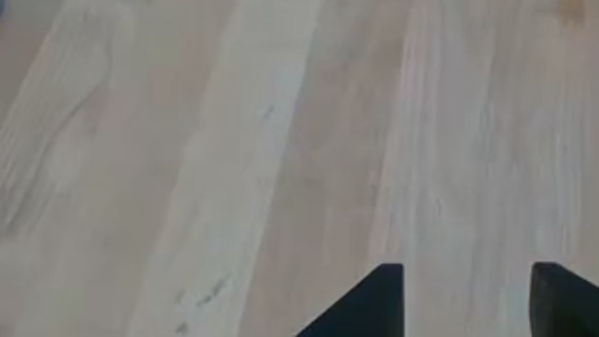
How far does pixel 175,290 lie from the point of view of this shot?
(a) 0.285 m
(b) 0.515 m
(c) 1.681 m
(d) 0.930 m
(a) 0.285 m
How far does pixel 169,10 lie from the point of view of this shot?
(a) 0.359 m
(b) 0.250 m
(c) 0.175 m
(a) 0.359 m
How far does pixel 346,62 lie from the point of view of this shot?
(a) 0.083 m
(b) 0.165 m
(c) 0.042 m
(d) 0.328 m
(d) 0.328 m
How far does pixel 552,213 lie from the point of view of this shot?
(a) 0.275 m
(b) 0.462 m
(a) 0.275 m
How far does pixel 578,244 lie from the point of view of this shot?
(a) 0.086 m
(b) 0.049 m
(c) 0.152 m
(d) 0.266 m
(d) 0.266 m
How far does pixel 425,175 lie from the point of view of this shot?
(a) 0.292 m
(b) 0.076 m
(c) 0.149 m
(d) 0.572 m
(a) 0.292 m
